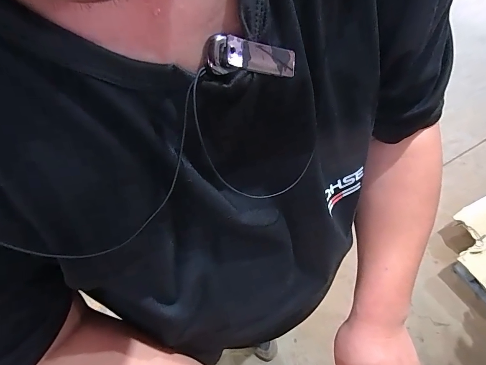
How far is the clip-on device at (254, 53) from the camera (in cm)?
17.6
